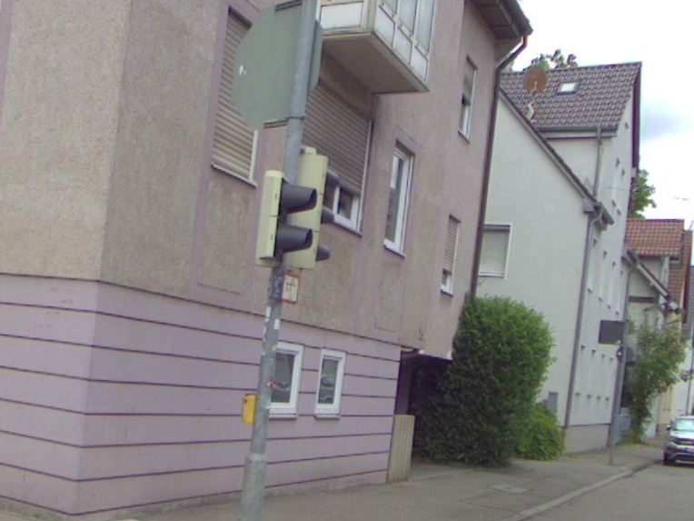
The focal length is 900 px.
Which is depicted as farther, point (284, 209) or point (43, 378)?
point (43, 378)

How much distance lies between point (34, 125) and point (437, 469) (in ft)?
39.5

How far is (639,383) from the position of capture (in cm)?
4341

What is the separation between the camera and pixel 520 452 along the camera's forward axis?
22.1 metres

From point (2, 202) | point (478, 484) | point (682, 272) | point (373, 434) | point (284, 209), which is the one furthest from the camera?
point (682, 272)

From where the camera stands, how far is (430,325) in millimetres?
14118

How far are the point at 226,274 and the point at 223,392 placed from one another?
1.10m

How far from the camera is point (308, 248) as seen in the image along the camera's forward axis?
6.35 meters

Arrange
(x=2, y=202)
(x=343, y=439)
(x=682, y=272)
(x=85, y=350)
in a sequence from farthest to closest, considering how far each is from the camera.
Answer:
(x=682, y=272), (x=343, y=439), (x=2, y=202), (x=85, y=350)

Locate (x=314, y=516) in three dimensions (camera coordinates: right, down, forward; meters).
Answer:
(-0.32, 2.53, 9.09)

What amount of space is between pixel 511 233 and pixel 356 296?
15732mm

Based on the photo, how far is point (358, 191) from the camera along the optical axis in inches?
444

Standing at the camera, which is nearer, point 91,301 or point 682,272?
point 91,301

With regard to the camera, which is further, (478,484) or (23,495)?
(478,484)

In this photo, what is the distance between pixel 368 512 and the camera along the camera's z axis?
9959 mm

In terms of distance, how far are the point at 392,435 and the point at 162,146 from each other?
7004 mm

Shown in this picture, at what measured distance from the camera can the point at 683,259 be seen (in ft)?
167

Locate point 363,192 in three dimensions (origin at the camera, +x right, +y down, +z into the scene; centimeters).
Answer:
(18, -79, 1143)

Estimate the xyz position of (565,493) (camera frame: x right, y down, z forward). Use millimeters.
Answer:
(3672, 3835, 15765)

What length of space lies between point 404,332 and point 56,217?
7074 millimetres

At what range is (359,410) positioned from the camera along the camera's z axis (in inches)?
460

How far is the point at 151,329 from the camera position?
7.25m

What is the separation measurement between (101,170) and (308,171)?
61.7 inches
